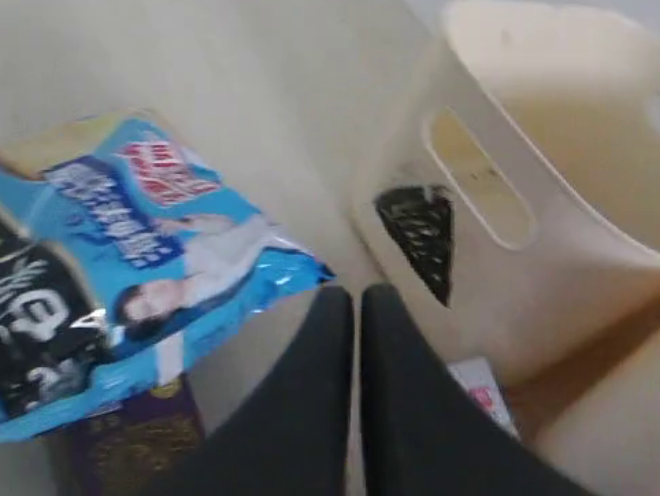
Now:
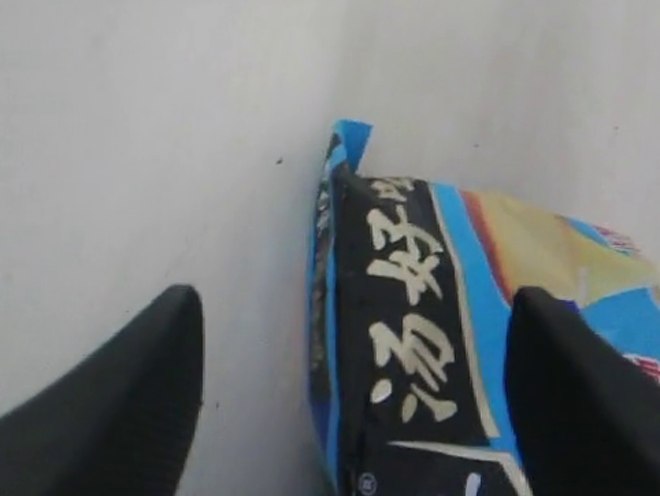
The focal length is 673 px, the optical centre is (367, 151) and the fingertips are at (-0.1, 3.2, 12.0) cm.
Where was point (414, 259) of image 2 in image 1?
out of view
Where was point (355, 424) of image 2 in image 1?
out of view
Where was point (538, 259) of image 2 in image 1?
[50, 151]
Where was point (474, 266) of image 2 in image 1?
out of view
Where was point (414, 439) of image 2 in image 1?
out of view
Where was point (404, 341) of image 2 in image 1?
out of view
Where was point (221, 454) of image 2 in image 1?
out of view
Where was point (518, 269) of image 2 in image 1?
[32, 162]
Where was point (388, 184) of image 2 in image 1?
out of view
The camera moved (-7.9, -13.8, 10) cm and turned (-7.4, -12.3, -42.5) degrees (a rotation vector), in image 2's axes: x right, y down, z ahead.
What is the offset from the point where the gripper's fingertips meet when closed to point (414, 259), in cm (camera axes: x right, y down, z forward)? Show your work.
Match in image 1: out of view, so can't triangulate
Depth by eye: about 17.7 cm
Right of the camera = (x - centre x) * depth / focal length = (414 - 367) * 17.7 / 673 = 1.2 cm
Down from the camera = (y - centre y) * depth / focal length = (259 - 151) * 17.7 / 673 = 2.8 cm
From the fingertips = (right, down, depth) - fingertips = (1.2, 2.8, 17.7) - (-0.1, 3.2, 12.0) = (1.3, -0.4, 5.7) cm
Between the fingers? no
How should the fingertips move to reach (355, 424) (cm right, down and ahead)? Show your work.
Match in image 1: out of view, so can't triangulate
Depth by eye: about 15.1 cm
Right of the camera = (x - centre x) * depth / focal length = (355 - 367) * 15.1 / 673 = -0.3 cm
Down from the camera = (y - centre y) * depth / focal length = (424 - 151) * 15.1 / 673 = 6.1 cm
From the fingertips = (right, down, depth) - fingertips = (-0.3, 6.1, 15.1) - (-0.1, 3.2, 12.0) = (-0.2, 2.9, 3.1) cm
Between the fingers? no
